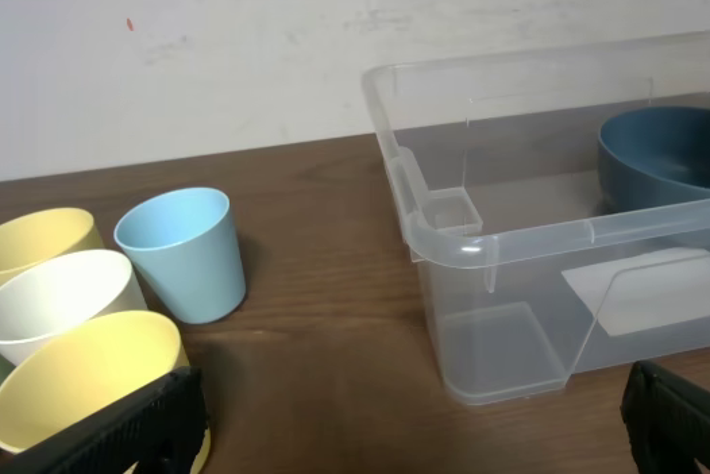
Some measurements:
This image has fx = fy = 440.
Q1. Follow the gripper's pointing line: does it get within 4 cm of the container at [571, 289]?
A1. no

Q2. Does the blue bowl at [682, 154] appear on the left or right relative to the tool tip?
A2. right

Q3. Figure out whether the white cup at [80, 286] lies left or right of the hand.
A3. left

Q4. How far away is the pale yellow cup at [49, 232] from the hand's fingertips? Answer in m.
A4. about 0.348 m

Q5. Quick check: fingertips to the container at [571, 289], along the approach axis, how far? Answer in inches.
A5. about 4.2 in

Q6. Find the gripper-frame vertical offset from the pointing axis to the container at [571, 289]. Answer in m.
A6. 0.045 m down

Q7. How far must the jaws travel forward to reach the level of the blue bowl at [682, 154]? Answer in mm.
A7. about 345 mm

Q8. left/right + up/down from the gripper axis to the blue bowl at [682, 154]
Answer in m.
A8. 0.271 m to the right; 0.047 m down

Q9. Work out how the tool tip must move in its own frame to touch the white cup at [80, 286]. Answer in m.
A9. 0.212 m to the left; 0.085 m down; 0.167 m forward

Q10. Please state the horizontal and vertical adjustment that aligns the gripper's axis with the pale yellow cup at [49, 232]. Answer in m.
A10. 0.263 m to the left; 0.070 m down

